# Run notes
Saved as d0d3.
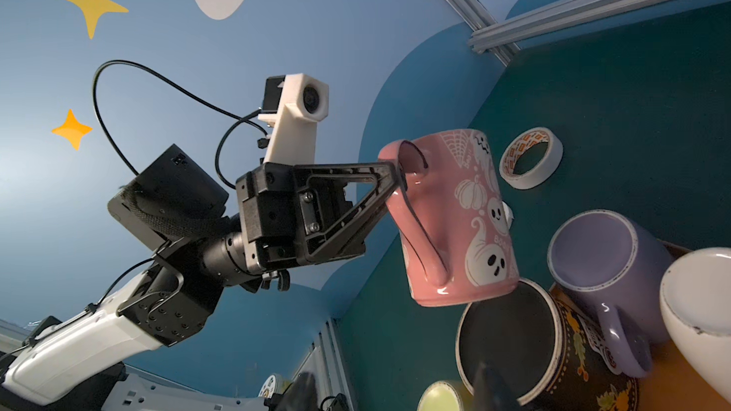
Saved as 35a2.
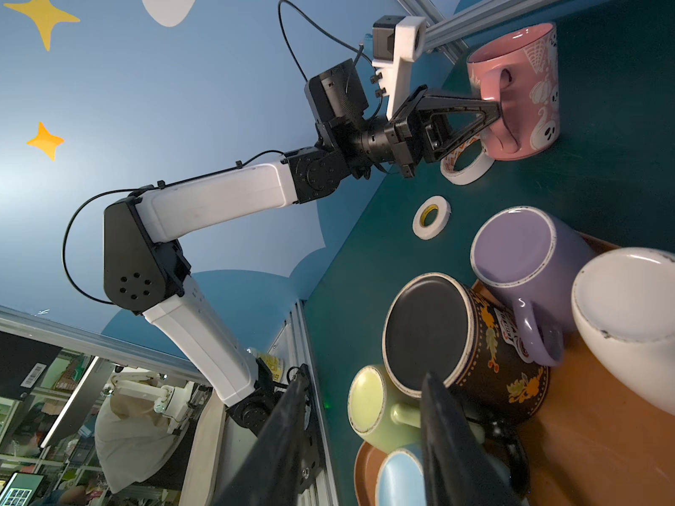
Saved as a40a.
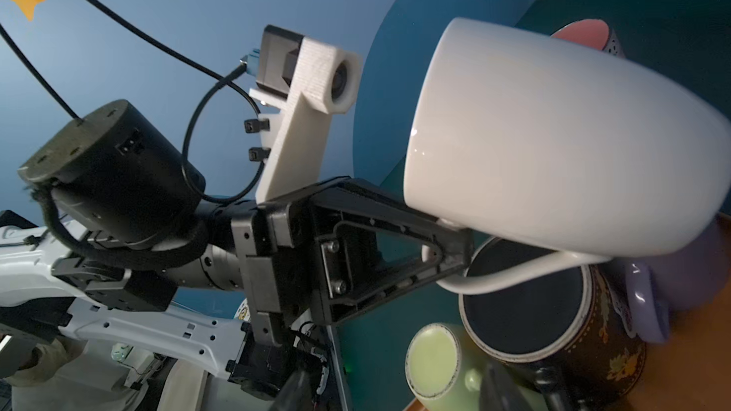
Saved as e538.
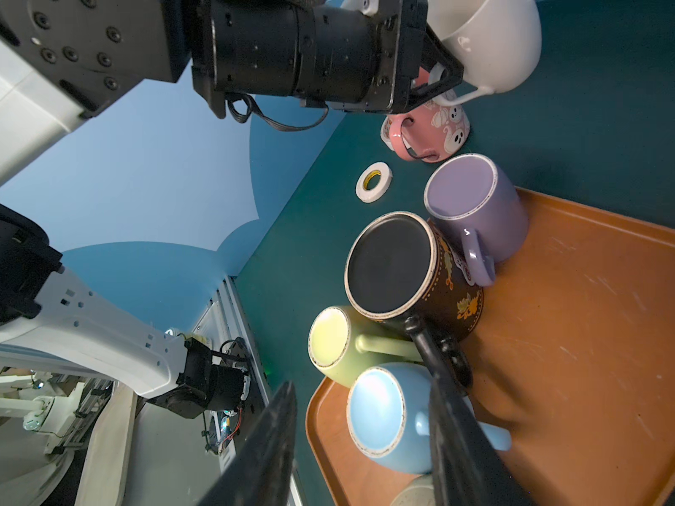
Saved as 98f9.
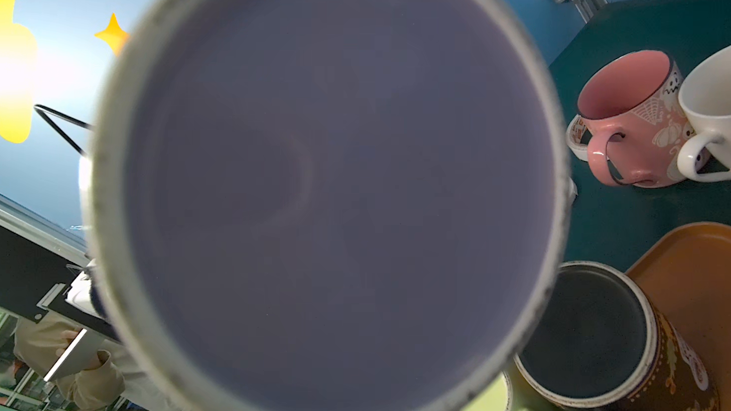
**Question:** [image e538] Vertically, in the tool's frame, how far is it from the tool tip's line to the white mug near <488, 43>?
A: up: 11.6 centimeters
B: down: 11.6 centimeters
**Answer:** A

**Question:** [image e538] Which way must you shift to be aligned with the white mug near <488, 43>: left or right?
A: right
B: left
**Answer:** A

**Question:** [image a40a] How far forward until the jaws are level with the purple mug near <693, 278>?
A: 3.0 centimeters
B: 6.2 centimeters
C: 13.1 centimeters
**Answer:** C

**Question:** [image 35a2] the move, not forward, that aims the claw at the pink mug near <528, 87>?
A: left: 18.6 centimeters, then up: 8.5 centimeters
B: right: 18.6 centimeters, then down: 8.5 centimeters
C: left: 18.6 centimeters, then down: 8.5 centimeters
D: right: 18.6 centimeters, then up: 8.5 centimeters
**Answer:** D

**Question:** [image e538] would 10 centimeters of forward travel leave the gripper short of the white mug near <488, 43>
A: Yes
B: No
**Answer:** A

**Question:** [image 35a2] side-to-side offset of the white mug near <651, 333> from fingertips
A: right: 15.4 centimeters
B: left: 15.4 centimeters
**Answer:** A

